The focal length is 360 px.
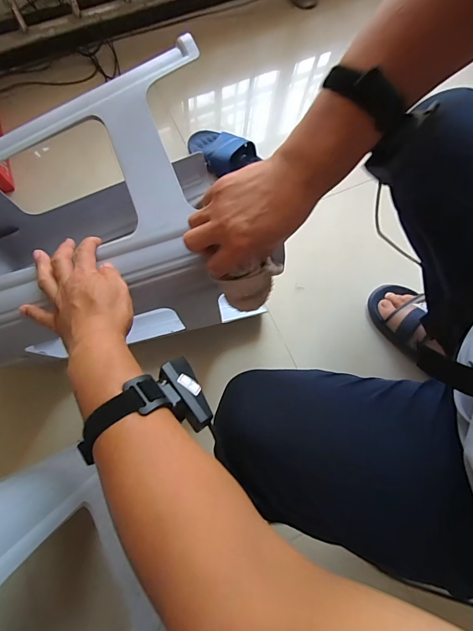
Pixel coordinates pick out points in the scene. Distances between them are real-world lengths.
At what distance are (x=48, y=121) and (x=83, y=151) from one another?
39.8 cm

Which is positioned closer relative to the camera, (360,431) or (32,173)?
(360,431)

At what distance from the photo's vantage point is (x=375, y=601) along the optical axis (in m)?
0.198

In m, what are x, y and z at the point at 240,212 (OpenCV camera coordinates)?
(0.004, -0.104, 0.356)

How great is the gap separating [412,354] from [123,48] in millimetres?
1117

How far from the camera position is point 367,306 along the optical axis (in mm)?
802

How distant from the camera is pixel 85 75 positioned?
0.941 metres

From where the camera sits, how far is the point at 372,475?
387 mm

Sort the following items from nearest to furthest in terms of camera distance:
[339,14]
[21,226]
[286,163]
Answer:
[286,163] < [21,226] < [339,14]

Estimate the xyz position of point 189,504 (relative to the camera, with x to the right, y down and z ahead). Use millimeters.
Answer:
(-32, 125, 245)

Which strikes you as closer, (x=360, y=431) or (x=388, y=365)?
(x=360, y=431)

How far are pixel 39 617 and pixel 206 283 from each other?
2.237 feet

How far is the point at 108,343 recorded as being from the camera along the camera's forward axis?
0.339 meters

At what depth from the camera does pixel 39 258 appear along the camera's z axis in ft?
1.432

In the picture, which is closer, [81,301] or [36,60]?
[81,301]

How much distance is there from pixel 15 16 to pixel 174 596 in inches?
44.39

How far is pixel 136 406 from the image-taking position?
0.969 ft

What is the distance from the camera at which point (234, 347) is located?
30.47 inches

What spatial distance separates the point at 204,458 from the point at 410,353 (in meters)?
0.627

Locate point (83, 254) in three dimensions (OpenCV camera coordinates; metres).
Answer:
(-0.181, -0.073, 0.412)

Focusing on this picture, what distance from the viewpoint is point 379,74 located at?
0.905 feet

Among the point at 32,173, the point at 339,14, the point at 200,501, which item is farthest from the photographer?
the point at 339,14

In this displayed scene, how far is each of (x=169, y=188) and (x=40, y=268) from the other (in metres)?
0.194
